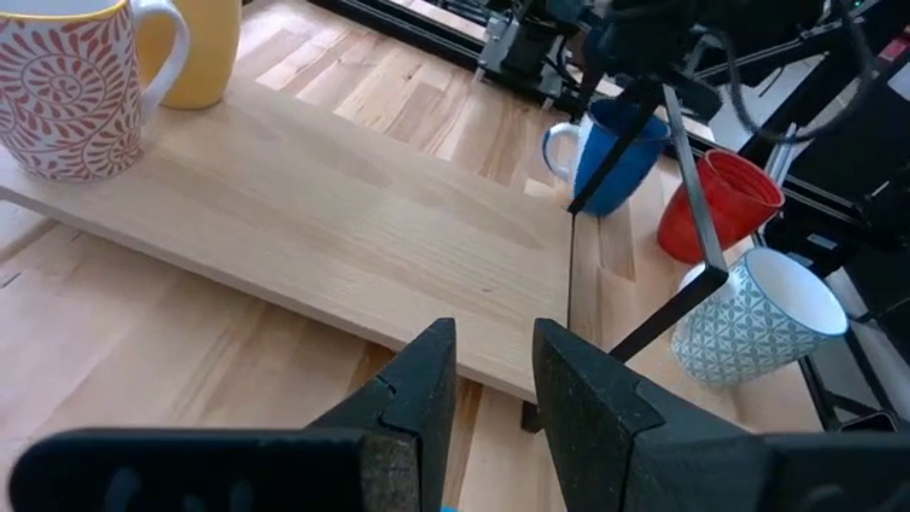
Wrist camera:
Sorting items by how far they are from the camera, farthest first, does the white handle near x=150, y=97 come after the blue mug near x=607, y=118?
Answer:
yes
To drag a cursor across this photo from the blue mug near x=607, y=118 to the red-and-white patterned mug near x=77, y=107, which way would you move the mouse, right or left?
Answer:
left
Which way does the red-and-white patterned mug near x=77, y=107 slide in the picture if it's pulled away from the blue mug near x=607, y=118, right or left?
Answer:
left
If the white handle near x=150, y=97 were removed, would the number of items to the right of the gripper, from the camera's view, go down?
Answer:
no
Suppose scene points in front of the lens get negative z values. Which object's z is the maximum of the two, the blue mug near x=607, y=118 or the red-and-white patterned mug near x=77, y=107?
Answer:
the red-and-white patterned mug
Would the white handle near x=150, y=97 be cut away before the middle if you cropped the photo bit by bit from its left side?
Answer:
yes
